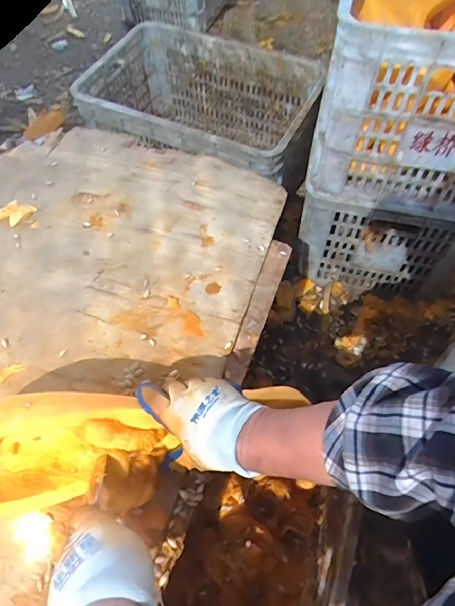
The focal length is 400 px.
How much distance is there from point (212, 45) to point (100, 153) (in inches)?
20.96

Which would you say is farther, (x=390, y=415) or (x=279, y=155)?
(x=279, y=155)

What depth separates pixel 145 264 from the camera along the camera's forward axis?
64.8 cm

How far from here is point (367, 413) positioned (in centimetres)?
32.7

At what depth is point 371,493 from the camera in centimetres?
31.6

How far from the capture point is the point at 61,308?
0.604 meters

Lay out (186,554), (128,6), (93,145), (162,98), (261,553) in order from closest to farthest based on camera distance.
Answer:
(261,553)
(186,554)
(93,145)
(162,98)
(128,6)

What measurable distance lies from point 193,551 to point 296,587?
16.0cm

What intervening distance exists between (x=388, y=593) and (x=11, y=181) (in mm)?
988

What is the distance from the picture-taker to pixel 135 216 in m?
0.697

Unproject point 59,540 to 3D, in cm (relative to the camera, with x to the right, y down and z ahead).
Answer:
(-18.6, 26.4, 45.0)

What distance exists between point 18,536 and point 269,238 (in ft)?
1.755

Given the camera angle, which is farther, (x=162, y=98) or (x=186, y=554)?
(x=162, y=98)

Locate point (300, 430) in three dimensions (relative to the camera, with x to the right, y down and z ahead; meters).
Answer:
(0.066, 0.117, 0.369)

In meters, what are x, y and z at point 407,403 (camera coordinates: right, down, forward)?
(0.137, 0.077, 0.309)

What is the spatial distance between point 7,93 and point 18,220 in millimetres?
1089

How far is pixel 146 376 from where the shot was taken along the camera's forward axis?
1.811ft

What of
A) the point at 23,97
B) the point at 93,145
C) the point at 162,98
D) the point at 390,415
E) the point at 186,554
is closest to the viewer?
the point at 390,415

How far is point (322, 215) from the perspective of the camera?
2.606ft

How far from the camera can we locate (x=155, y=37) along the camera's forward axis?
1.148m

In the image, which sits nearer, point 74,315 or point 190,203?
point 74,315

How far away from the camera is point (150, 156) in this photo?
0.790 m
